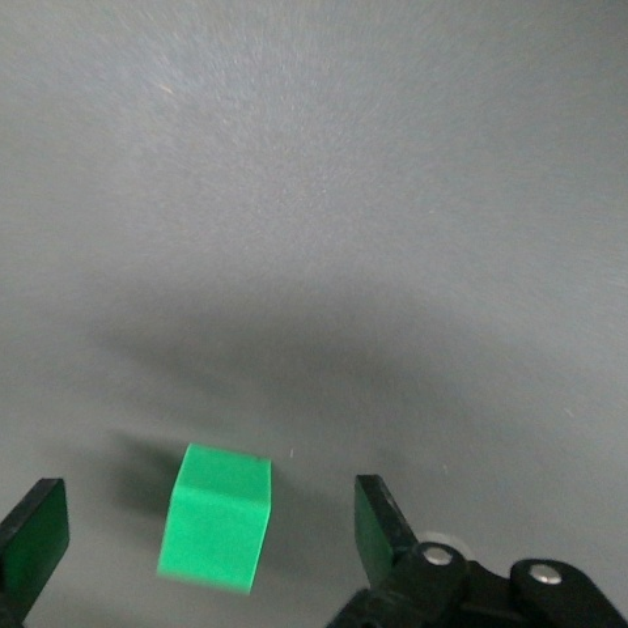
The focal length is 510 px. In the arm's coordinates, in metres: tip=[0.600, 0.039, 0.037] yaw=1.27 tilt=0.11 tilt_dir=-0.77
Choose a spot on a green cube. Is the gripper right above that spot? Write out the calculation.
Green cube: pixel (215, 518)
Going straight down, the gripper lands at: (214, 504)
Error right in the image: about 0.000 m
Error up in the image: about -0.004 m
Image right, in the arm's axes = (cos(yaw), sin(yaw)) = (cos(1.27), sin(1.27)) = (0.296, 0.955)
Image up, in the arm's axes = (-sin(yaw), cos(yaw)) = (-0.955, 0.296)
Move = error right * image right + error up * image up = 0.000 * (0.296, 0.955) + (-0.004) * (-0.955, 0.296) = (0.004, -0.001) m
Target = tip + move = (0.600, 0.039) + (0.004, -0.001) = (0.604, 0.038) m
Distance to move = sqrt(0.004^2 + (-0.001)^2) = 0.004 m
Lined up (within 0.02 m)? 0.004 < 0.02, so yes
